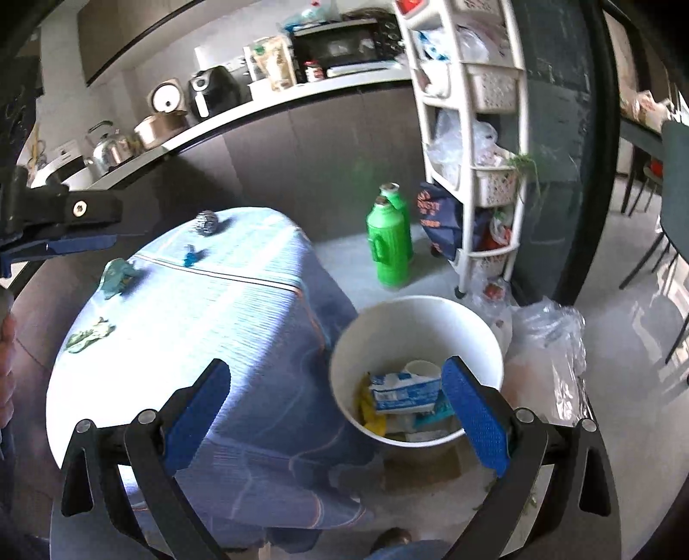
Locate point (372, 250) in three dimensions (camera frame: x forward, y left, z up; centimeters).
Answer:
(94.7, -12.9, 14.5)

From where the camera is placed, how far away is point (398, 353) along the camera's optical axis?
0.41 metres

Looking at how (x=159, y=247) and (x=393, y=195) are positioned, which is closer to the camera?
(x=159, y=247)

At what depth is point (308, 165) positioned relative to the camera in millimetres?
1068

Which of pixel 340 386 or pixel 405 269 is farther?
pixel 405 269

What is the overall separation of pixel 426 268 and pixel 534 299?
0.48m

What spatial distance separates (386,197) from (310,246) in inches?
25.20

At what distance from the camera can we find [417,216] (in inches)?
48.80

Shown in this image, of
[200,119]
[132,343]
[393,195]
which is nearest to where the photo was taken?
[132,343]

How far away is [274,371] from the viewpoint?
0.708 ft

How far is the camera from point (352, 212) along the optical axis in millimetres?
1230

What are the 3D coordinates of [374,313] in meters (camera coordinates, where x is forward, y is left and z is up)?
(0.348, -0.049, -0.031)

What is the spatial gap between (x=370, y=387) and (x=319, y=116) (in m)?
1.03

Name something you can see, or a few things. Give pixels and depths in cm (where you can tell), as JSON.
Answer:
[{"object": "white shelf trolley", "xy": [474, 142]}, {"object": "green flask", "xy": [388, 246], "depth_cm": 91.1}, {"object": "blue-and-white carton", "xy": [405, 392], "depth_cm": 36.1}, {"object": "yellow wrapper", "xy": [370, 412], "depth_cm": 35.7}, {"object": "white paper cup", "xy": [422, 368], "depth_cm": 40.7}]

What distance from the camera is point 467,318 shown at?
307mm

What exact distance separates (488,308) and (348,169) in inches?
31.70

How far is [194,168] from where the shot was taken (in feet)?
3.38

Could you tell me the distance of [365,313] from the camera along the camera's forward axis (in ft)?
1.11
